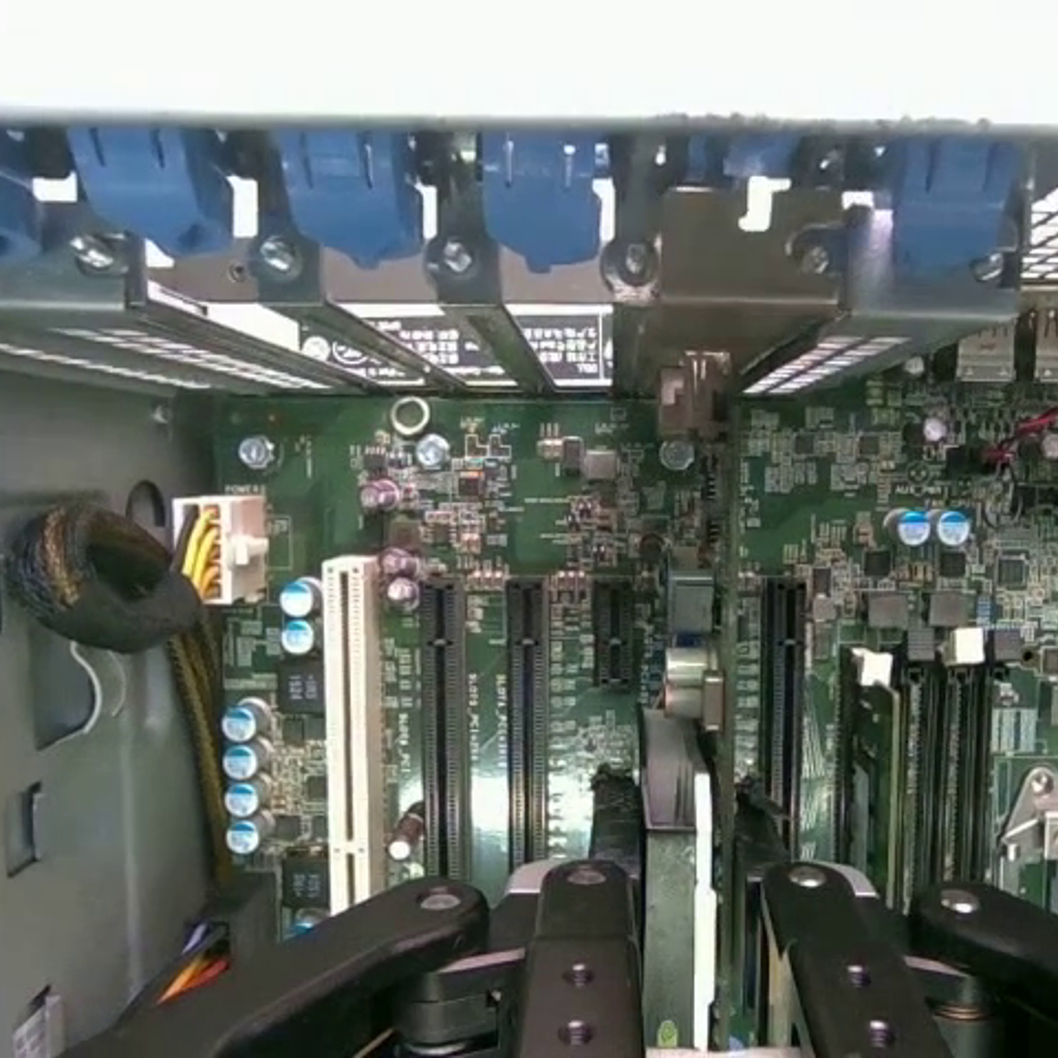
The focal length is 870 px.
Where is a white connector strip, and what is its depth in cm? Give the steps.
Position in the image: (349, 578)
Opposite edges: (327, 734), (382, 732)
Span in the image = √((382 − 327)² + (734 − 732)²) = 55 px
Real span ≈ 1.3 cm
Distance from the camera = focal length × real span / span in the image = 870 × 1.3 / 55 = 20.6 cm
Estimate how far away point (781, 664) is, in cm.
21.1
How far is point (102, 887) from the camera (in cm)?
17.4
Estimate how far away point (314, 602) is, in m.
0.203
